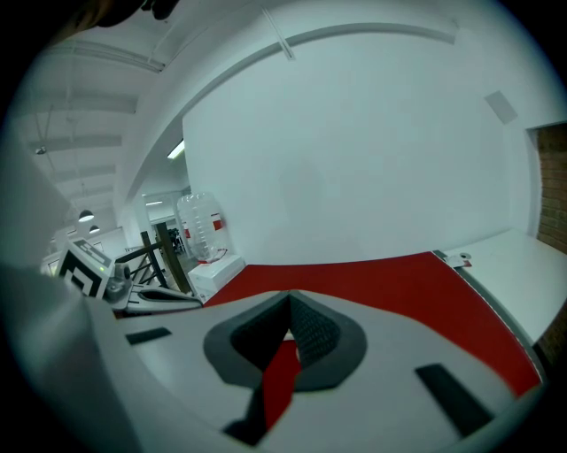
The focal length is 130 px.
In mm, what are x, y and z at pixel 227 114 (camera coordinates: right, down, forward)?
(-379, -719, 683)

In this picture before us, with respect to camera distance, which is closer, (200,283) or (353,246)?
(353,246)

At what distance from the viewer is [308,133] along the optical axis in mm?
576

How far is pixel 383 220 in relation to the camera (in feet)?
1.85

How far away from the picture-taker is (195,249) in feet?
2.38

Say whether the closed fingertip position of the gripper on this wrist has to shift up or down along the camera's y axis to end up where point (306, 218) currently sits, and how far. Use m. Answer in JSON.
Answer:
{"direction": "up", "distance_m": 0.085}

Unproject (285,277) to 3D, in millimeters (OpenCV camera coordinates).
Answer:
(1, 278, 682)

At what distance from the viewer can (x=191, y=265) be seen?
3311 mm

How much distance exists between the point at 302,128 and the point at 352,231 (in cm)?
57.0

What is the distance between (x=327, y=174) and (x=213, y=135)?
807mm

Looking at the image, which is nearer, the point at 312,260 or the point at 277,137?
the point at 277,137

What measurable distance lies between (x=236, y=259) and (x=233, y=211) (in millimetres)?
321

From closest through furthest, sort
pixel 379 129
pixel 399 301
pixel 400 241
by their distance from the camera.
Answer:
pixel 399 301, pixel 379 129, pixel 400 241

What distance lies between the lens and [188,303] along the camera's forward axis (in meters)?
0.15

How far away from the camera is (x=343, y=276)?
0.57m

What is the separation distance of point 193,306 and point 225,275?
2.201ft

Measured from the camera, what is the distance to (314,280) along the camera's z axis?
603 mm

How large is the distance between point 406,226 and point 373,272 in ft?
0.93

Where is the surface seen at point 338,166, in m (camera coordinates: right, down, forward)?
(0.250, -0.274, 0.576)

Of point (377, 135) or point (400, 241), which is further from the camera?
point (400, 241)

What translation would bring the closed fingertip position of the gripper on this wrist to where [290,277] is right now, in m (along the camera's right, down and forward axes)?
(0.031, 0.221, 0.567)

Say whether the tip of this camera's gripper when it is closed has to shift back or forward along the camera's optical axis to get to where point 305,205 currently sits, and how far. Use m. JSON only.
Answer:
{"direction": "forward", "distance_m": 0.570}

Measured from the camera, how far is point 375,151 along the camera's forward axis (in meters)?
0.50

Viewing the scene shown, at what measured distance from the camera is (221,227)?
0.80 metres

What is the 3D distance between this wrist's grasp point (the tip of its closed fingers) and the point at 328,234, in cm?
61.1

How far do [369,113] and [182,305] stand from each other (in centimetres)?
88.2

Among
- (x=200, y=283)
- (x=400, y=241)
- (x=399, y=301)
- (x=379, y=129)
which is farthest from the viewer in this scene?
(x=200, y=283)
